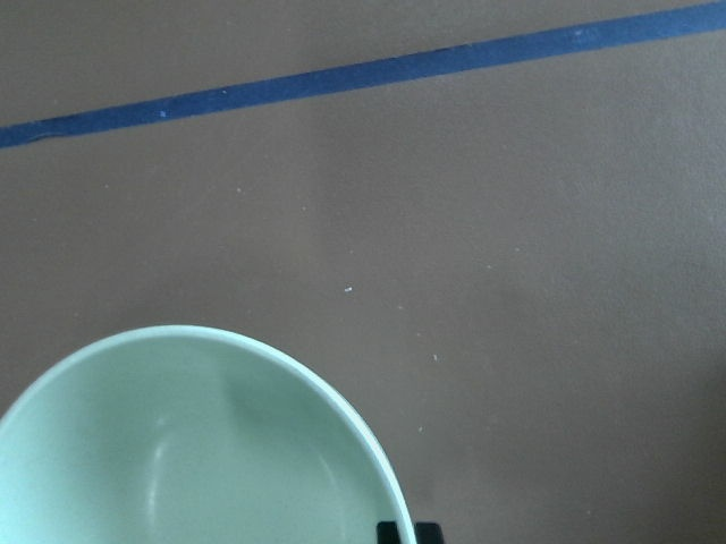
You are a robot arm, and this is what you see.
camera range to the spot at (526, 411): 0.180 meters
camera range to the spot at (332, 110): 0.204 meters
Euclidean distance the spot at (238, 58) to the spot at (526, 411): 0.176 meters
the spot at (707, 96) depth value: 0.179 meters
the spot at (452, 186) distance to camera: 0.192 meters
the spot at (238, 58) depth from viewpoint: 0.214 meters
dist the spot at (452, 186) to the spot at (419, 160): 0.016 meters
